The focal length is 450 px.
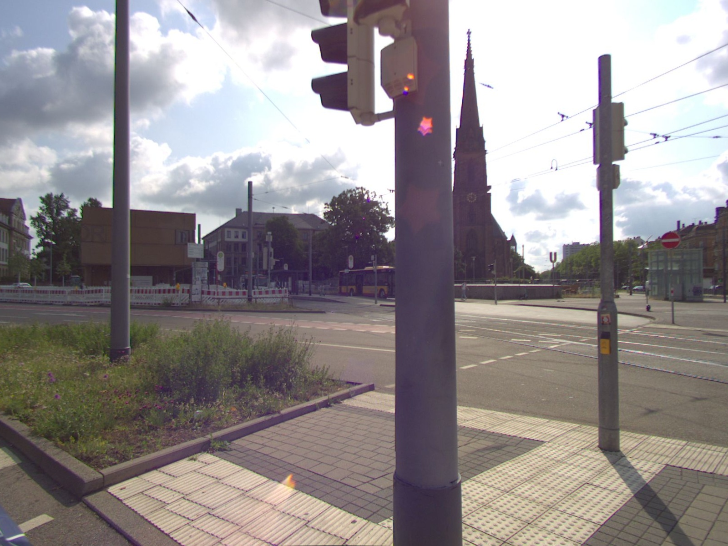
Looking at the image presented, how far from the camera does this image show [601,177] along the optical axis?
5.60ft

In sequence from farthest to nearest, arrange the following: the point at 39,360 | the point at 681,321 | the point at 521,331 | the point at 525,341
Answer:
the point at 681,321, the point at 521,331, the point at 525,341, the point at 39,360

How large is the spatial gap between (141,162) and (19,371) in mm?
3026

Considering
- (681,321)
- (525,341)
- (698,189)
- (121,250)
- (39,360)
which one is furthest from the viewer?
(121,250)

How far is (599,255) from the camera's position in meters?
1.73

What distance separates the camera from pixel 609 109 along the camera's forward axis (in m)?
1.77

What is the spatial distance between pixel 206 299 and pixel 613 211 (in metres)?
23.1

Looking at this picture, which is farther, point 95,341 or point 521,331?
point 521,331

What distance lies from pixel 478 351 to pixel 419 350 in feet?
4.04

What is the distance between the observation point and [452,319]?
18.5m

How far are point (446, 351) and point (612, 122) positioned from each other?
856 centimetres

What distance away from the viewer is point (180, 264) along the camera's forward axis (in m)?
39.0

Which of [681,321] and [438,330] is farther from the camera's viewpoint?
[681,321]

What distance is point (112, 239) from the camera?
36.4 metres

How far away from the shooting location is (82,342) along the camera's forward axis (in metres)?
8.77

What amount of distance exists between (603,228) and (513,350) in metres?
8.74

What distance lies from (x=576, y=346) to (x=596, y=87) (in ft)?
32.0

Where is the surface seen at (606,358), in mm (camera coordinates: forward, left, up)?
(8850, -4565, -1575)

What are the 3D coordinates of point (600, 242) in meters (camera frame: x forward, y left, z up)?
(1.75, -0.88, 0.11)

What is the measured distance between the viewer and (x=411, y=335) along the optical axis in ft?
41.6

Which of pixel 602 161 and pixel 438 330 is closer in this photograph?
pixel 602 161

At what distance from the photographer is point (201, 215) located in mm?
39994

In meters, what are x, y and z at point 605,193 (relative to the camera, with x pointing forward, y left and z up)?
(1.69, -0.87, 0.28)
